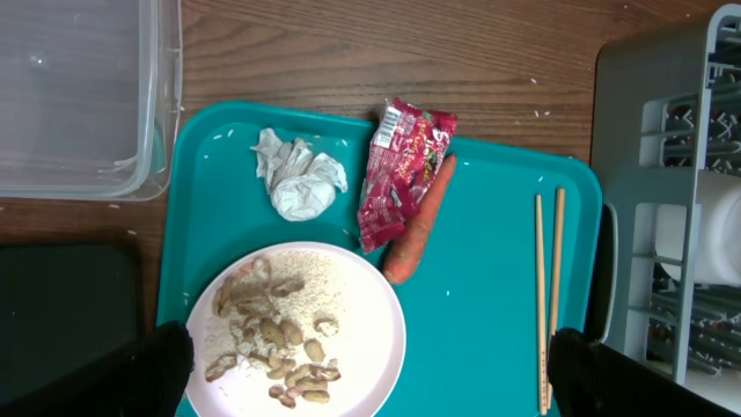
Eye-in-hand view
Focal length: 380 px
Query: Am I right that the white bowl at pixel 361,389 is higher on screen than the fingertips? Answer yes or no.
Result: no
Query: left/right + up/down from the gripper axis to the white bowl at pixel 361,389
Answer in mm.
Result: left by 8 millimeters, down by 229 millimeters
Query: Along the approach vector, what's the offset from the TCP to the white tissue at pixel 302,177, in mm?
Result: 207 millimeters
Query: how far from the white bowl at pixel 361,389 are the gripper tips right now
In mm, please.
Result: 283 millimeters
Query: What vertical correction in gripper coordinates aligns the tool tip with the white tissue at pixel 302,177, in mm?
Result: down by 36 millimeters
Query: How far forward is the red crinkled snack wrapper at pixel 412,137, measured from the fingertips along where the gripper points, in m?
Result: 0.24 meters
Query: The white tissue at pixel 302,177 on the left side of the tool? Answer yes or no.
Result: yes
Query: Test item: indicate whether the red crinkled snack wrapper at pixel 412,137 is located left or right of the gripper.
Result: right
